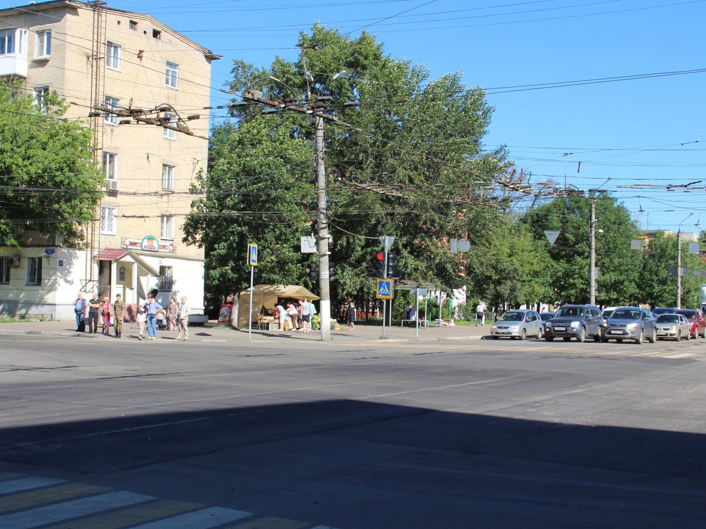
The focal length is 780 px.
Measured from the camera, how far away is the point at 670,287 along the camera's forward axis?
75.9 metres

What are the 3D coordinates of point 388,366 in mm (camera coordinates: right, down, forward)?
(894, 2591, 19643)

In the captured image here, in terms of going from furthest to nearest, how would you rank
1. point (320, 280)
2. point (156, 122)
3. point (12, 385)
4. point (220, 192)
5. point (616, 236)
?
point (616, 236), point (220, 192), point (320, 280), point (156, 122), point (12, 385)

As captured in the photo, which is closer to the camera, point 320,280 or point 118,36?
point 320,280

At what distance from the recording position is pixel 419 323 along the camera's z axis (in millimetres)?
52122

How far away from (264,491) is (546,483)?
2.60 meters

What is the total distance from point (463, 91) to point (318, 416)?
131 feet

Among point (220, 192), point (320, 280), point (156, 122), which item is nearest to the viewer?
point (156, 122)

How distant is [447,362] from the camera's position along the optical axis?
21.3 m

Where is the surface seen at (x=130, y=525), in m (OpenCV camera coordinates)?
(-1.58, 1.86, 5.50)

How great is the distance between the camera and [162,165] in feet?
151

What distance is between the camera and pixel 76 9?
1582 inches

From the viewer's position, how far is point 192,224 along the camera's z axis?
40015 mm

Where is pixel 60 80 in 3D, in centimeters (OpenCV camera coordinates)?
(-1509, -948, 4025)

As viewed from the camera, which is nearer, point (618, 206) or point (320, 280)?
point (320, 280)

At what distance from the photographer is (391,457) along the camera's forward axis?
8249mm

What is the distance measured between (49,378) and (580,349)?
2101 cm

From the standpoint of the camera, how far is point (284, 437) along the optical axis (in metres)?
9.22

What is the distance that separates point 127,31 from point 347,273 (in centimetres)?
1813

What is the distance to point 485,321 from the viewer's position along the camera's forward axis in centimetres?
6360

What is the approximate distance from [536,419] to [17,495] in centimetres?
738

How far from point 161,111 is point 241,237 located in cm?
1749

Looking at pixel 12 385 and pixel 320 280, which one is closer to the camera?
pixel 12 385
